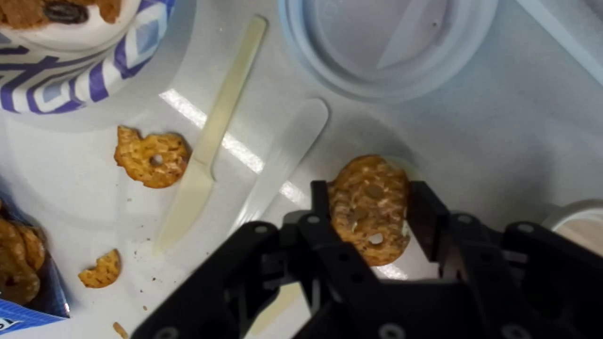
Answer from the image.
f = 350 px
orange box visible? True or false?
False.
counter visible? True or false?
True.
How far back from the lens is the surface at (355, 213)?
16.3cm.
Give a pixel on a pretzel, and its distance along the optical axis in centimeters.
(367, 207), 16.2cm
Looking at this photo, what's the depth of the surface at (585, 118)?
17.3cm.
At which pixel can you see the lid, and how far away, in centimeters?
(391, 89), 17.1cm
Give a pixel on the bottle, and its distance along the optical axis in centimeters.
Can't see any bottle.
